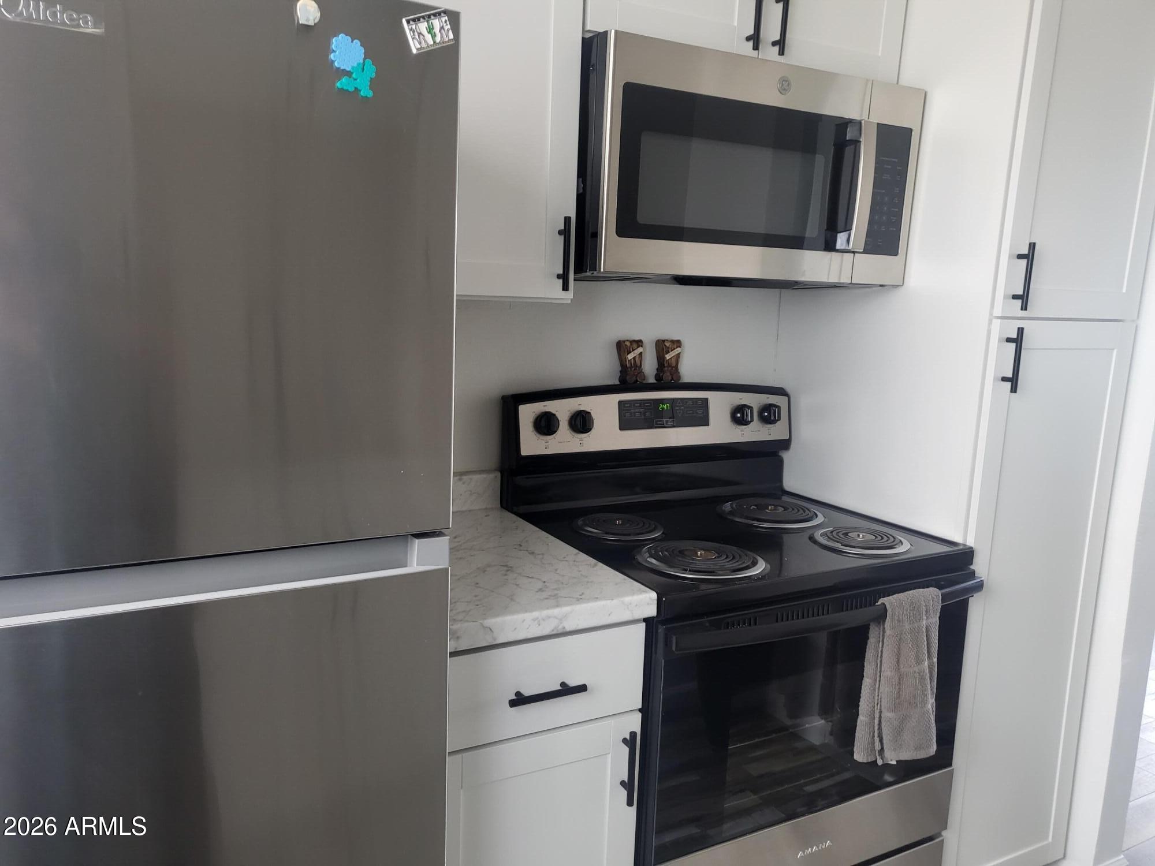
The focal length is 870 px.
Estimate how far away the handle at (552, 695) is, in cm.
131.5
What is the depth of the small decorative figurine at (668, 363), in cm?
203.1
